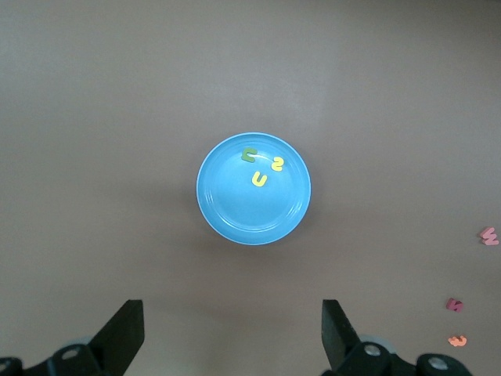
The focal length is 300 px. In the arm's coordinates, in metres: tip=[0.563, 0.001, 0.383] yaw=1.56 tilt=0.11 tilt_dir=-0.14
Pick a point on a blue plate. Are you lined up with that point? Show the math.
Blue plate: pixel (253, 182)
Where the gripper would land: (250, 184)
Gap right in the image ≈ 0.006 m
Gap up in the image ≈ 0.004 m
Image right, in the arm's axes = (cos(yaw), sin(yaw)) = (cos(1.56), sin(1.56)) = (0.011, 1.000)
Image up, in the arm's axes = (-sin(yaw), cos(yaw)) = (-1.000, 0.011)
Move = gap right × image right + gap up × image up = 0.006 × (0.011, 1.000) + 0.004 × (-1.000, 0.011) = (-0.004, 0.006) m
New position = tip + move = (0.563, 0.001) + (-0.004, 0.006) = (0.559, 0.007) m
Distance to move = √((-0.004)² + 0.006²) = 0.007 m
Lined up (within 0.02 m)? 0.007 < 0.02, so yes
